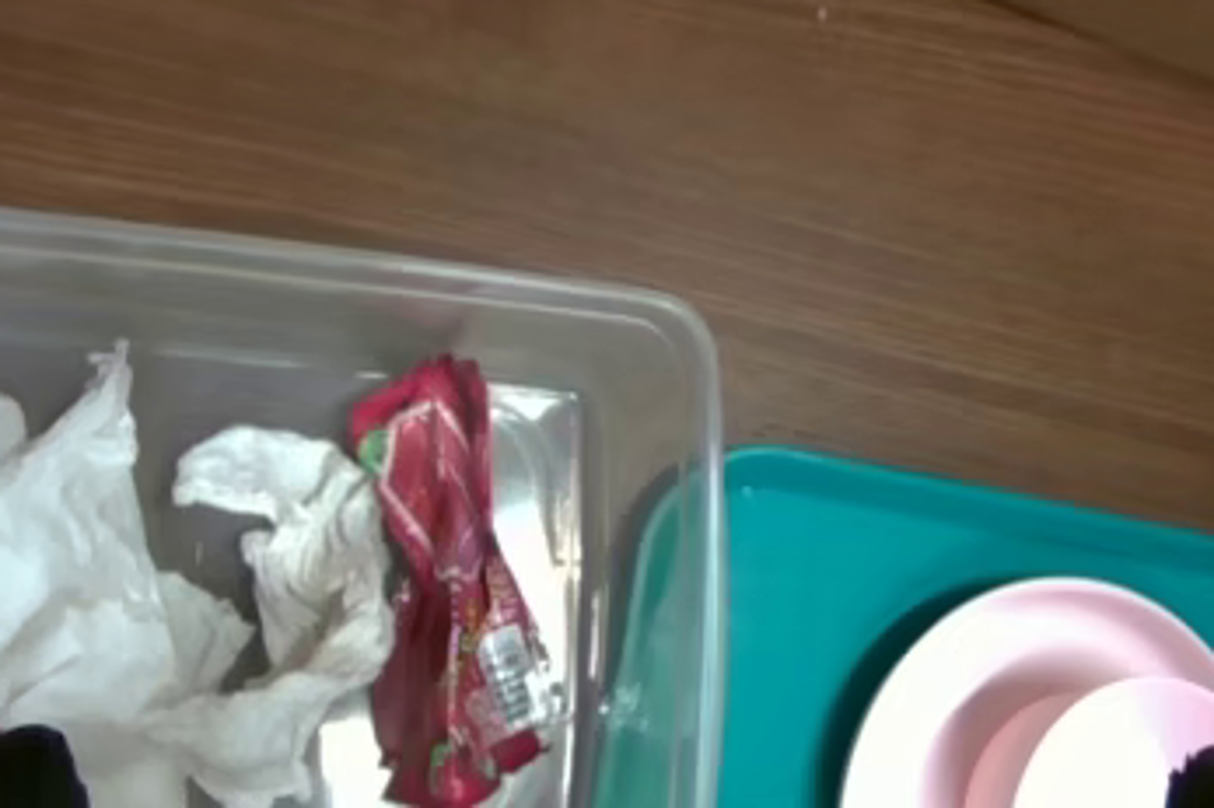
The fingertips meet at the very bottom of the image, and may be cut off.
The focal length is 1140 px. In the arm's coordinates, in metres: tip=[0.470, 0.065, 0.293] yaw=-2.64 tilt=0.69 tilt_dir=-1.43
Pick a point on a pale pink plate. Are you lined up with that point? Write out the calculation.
Pale pink plate: pixel (1040, 638)
Spot straight below the gripper: (377, 650)
Offset right in the picture ≈ 0.246 m
Offset up in the picture ≈ 0.003 m
Picture right, in the arm's axes = (cos(yaw), sin(yaw)) = (cos(-2.64), sin(-2.64)) = (-0.877, -0.481)
Picture up, in the arm's axes = (-sin(yaw), cos(yaw)) = (0.481, -0.877)
Move = offset right × picture right + offset up × picture up = 0.246 × (-0.877, -0.481) + 0.003 × (0.481, -0.877) = (-0.214, -0.121) m
Target = tip + move = (0.470, 0.065) + (-0.214, -0.121) = (0.256, -0.056) m
Length of the move = √((-0.214)² + (-0.121)²) = 0.246 m
Lined up (within 0.02 m)? 0.246 ≥ 0.02, so no
